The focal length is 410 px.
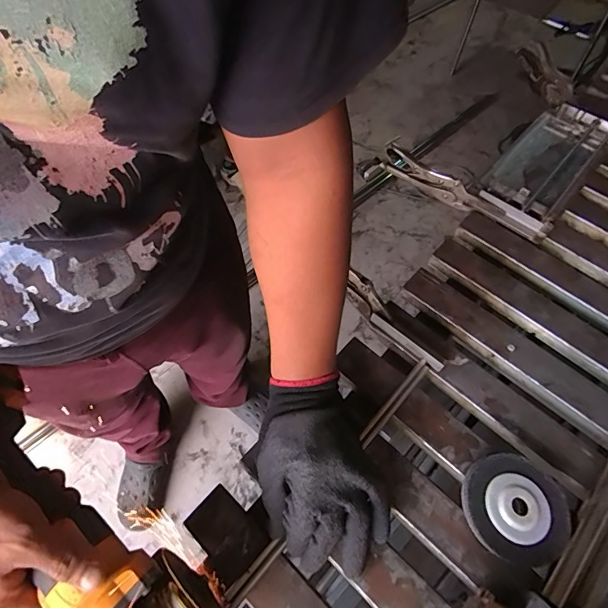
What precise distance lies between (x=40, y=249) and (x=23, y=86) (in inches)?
4.84

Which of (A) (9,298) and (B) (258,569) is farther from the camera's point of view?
(B) (258,569)

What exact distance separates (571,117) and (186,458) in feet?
4.186

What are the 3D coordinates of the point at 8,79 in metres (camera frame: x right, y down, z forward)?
(-0.130, -0.099, 0.175)

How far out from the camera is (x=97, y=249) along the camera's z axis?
290 millimetres

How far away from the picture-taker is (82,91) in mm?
189

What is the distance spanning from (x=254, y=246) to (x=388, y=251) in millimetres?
1372

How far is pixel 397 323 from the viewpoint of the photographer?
521 mm

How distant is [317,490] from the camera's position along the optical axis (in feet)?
1.235

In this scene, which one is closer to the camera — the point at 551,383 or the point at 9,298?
the point at 9,298

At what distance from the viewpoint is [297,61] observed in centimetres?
23.8

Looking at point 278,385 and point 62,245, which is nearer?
point 62,245

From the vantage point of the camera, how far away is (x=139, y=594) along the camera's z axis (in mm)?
332

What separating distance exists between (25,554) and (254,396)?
0.985 metres

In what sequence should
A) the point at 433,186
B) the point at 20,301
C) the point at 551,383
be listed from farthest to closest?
the point at 433,186
the point at 551,383
the point at 20,301

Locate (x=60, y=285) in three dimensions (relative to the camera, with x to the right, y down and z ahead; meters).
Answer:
(-0.180, -0.014, 0.302)

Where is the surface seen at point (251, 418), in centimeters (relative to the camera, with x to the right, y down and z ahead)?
(-16.1, 35.0, 128.3)

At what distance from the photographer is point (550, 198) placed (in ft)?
2.115

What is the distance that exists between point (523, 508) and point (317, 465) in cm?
20.9

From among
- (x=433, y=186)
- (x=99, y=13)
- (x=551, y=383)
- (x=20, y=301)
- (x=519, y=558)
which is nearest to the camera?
(x=99, y=13)

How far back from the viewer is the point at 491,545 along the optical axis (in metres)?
0.398

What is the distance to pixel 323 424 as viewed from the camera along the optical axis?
1.336 feet

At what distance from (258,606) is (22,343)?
0.308m
